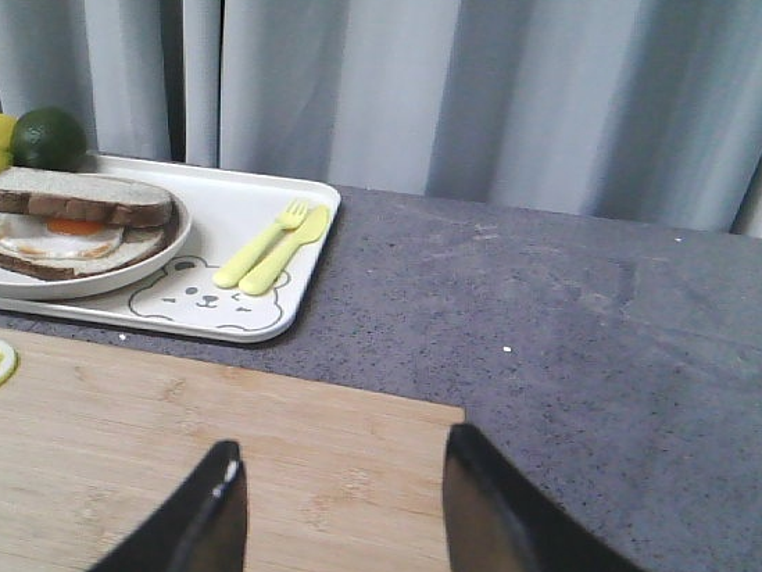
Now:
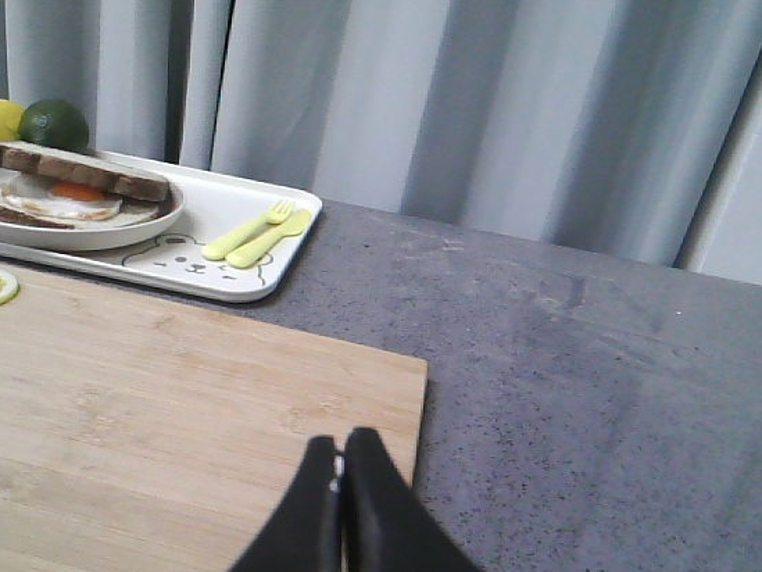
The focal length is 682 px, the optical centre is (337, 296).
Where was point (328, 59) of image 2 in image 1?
[334, 29]
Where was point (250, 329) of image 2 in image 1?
[266, 387]
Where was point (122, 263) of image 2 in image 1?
[129, 303]
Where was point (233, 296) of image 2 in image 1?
[248, 337]
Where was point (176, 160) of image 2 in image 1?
[183, 154]
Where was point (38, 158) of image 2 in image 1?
[27, 197]
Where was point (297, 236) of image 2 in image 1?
[316, 243]
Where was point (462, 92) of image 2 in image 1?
[487, 55]
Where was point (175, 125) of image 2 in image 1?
[177, 116]
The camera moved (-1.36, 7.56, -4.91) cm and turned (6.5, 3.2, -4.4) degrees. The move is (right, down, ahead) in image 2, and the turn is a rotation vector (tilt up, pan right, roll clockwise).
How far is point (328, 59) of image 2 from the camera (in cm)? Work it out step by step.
Same point in image 1: (334, 29)
Lens distortion: small
Corrected for the turn = (334, 29) rotated by (-6.5, -3.2, 4.4) degrees = (314, 114)
Parallax in y = 114 − 59 = 55 px
Pixels from centre = 114 − 296 = -182 px
Depth = (focal length × move down − pixels from centre × move ahead) ÷ parallax = (682 × 7.56 − (-182) × (-4.91)) ÷ 55 = (5155.92 − 893.62) ÷ 55 = 4262.3 ÷ 55 = 77.5 cm
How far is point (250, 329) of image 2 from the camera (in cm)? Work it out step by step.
Same point in image 1: (266, 387)
Lens distortion: small
Corrected for the turn = (266, 387) rotated by (-6.5, -3.2, 4.4) degrees = (215, 461)
Parallax in y = 461 − 329 = 132 px
Pixels from centre = 461 − 296 = 165 px
Depth = (focal length × move down − pixels from centre × move ahead) ÷ parallax = (682 × 7.56 − 165 × (-4.91)) ÷ 132 = (5155.92 − (-810.15)) ÷ 132 = 5966.07 ÷ 132 = 45.2 cm
